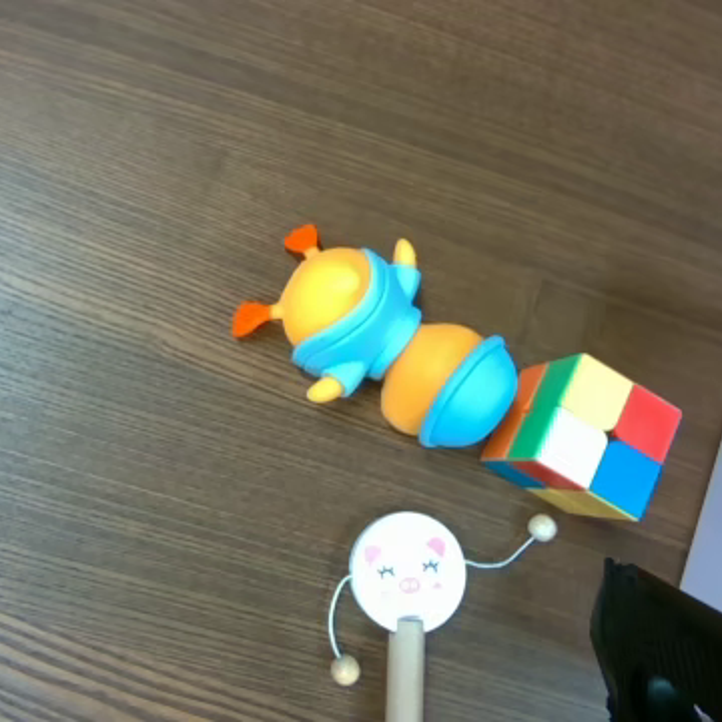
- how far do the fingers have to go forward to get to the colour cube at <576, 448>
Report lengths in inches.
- approximately 5.6 inches
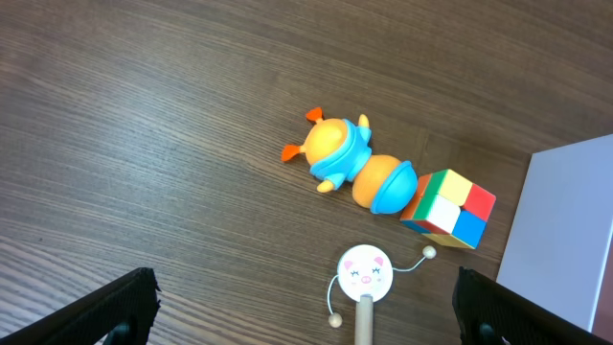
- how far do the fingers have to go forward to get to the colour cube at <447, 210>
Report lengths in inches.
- approximately 5.7 inches
